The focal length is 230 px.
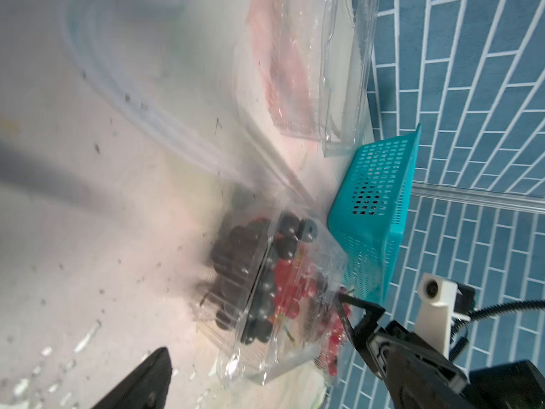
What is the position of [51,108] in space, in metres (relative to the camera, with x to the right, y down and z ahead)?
(-0.096, -0.039, 0.105)

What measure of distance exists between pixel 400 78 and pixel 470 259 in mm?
569

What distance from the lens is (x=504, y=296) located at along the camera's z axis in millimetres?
605

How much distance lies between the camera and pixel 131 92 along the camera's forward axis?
0.424 feet

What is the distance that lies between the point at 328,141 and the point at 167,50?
25.8cm

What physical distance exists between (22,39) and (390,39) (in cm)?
45.2

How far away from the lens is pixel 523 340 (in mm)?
561

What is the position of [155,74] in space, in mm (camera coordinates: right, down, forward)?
(-67, -69, 138)

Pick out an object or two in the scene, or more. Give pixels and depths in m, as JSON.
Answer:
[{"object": "teal basket", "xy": [377, 198], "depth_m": 0.366}]

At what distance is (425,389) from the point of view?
0.062 metres

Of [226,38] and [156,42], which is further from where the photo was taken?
[226,38]

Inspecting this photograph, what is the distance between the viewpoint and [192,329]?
0.627 feet

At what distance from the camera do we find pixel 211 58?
165 mm

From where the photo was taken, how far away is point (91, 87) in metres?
0.115

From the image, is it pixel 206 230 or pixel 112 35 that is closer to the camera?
pixel 112 35

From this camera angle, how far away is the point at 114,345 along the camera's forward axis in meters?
0.141

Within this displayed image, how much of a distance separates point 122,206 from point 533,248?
3.120 ft
